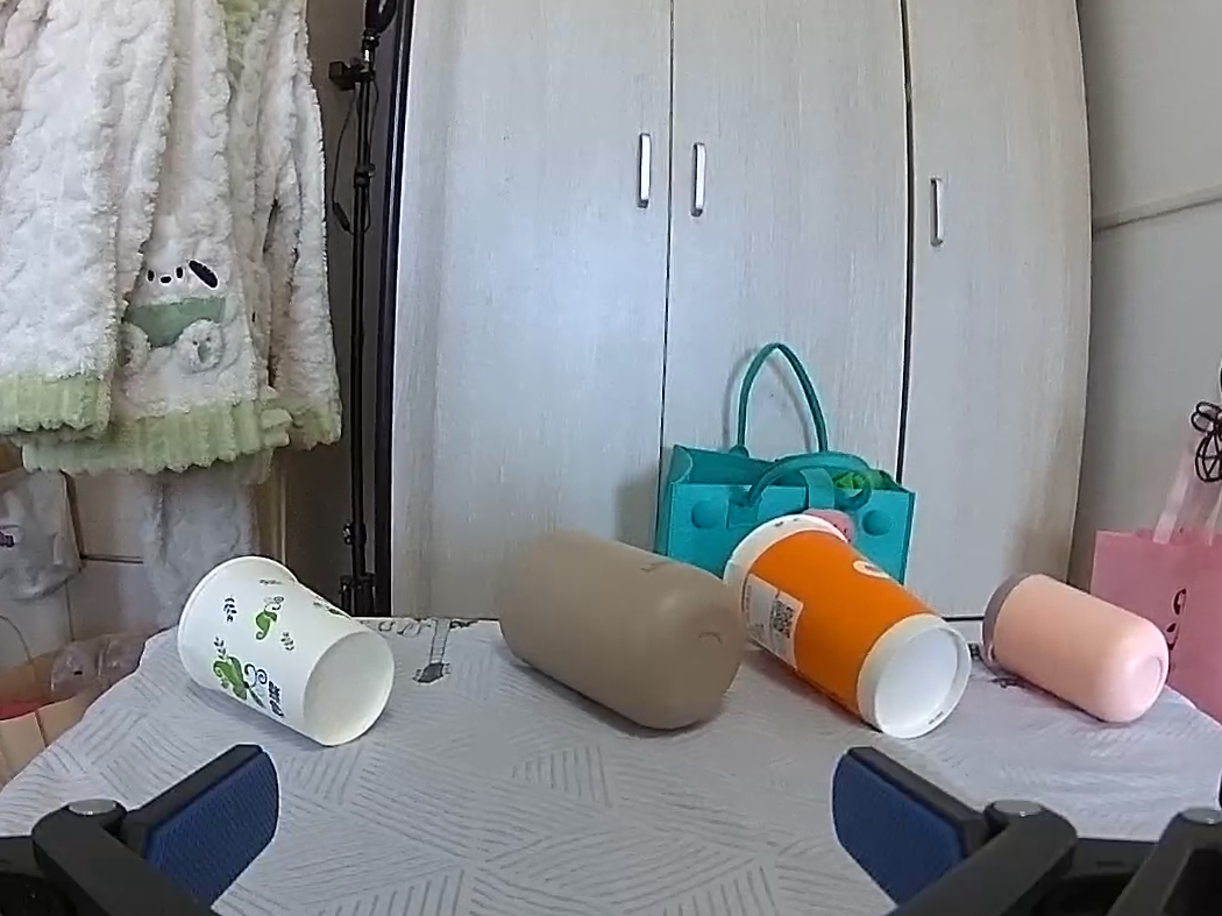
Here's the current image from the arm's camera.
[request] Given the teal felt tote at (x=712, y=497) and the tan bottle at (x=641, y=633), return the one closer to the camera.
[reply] the tan bottle
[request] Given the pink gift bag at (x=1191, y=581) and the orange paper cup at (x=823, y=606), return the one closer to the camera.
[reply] the orange paper cup
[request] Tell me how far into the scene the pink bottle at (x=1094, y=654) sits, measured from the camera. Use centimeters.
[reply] It's roughly 39.7 centimeters from the lens.
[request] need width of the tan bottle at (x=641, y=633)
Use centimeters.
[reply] Around 7.1 centimeters across.
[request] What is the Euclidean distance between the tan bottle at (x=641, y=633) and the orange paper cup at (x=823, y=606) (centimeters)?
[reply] 10.7 centimeters or so.
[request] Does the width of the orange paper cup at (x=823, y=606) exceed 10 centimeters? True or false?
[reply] false
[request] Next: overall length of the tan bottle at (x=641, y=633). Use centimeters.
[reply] Maybe 12.4 centimeters.
